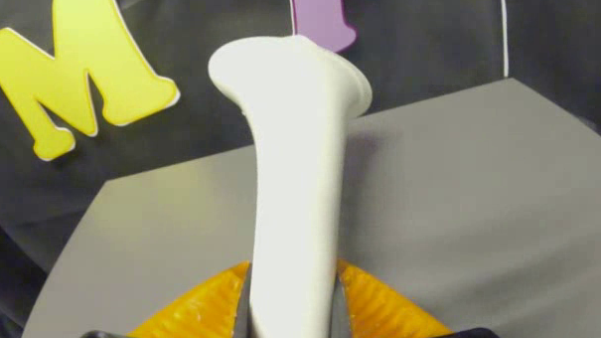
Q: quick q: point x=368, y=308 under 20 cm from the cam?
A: Yes.
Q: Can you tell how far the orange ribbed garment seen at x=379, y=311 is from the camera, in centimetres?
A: Roughly 10.2 cm.
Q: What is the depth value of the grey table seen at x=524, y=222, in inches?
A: Roughly 5.6 in.
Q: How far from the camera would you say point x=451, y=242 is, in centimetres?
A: Roughly 15.3 cm.
